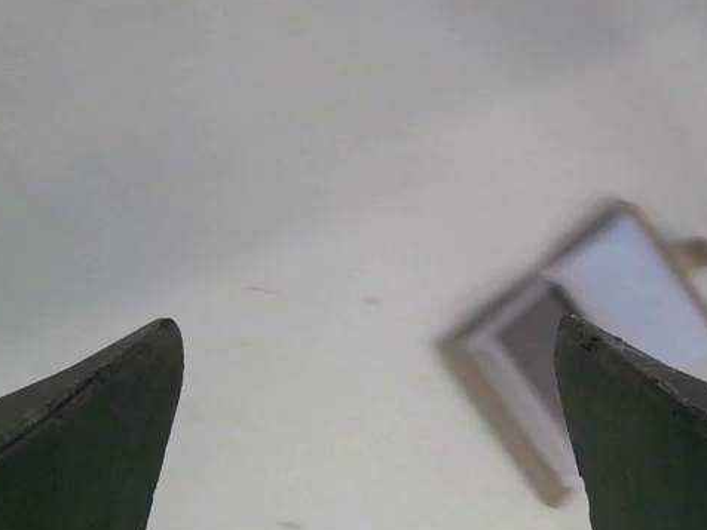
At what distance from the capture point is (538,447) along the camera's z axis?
33.1cm

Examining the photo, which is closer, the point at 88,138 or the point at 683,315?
the point at 88,138

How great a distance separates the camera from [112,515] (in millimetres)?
110

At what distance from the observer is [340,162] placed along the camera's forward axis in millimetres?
351

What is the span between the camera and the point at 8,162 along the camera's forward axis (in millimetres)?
307

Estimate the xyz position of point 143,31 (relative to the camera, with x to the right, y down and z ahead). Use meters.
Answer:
(-0.111, -0.124, 0.340)

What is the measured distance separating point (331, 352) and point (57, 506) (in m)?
0.236

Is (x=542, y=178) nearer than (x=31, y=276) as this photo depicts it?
No

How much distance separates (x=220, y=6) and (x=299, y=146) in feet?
0.301

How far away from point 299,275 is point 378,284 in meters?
0.042

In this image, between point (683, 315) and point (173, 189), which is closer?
point (173, 189)

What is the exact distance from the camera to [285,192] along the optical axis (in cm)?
33.9

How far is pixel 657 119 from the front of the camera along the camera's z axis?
416 mm

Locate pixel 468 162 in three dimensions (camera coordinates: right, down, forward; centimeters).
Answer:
(6.8, -6.0, 37.2)

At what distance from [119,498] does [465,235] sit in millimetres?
274

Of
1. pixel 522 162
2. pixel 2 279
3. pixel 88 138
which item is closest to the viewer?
pixel 2 279

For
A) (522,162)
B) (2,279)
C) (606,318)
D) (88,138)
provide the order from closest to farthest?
(2,279)
(88,138)
(606,318)
(522,162)

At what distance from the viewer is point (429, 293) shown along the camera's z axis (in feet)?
1.137

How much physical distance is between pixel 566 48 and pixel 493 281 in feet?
0.561

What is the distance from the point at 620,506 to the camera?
0.110 m

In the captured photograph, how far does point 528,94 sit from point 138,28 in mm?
230

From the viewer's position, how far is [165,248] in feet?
1.039

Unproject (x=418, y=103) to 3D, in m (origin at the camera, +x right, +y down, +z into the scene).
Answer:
(0.038, -0.095, 0.372)
